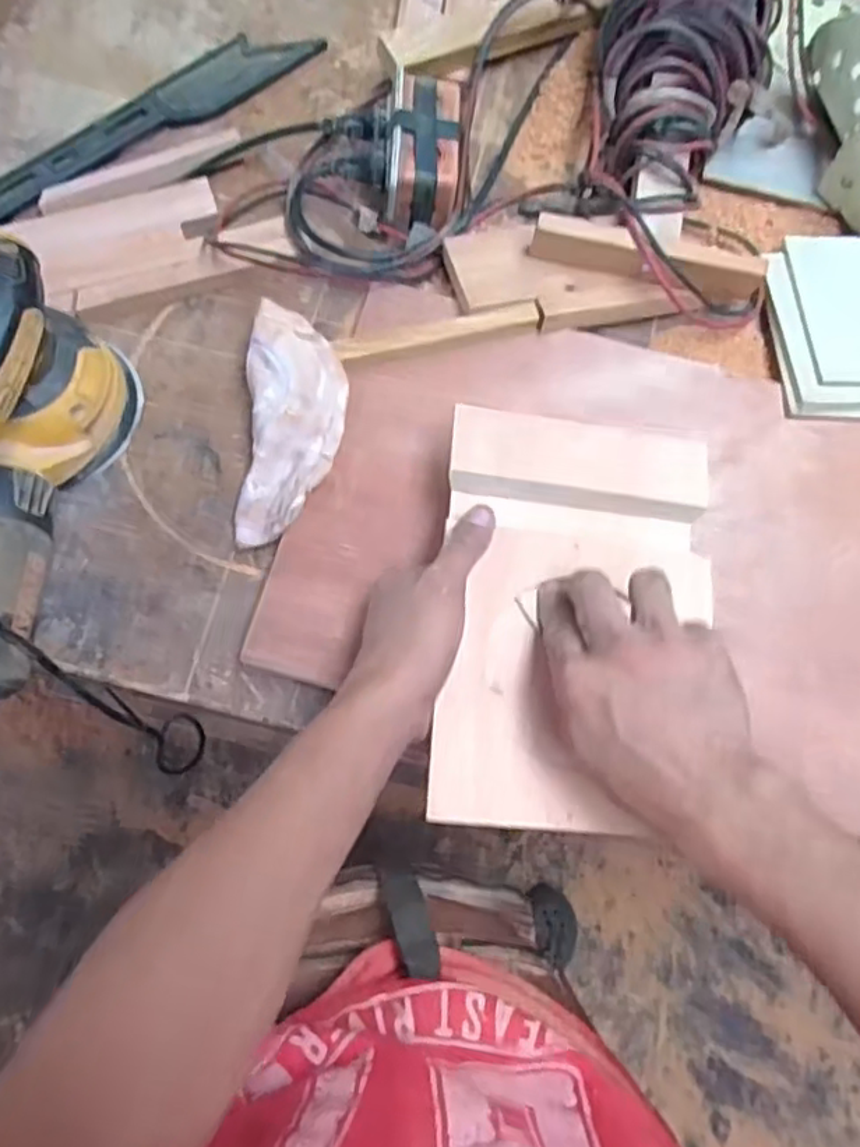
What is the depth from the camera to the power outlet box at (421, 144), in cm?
59.9
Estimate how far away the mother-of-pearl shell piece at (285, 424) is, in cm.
53.3
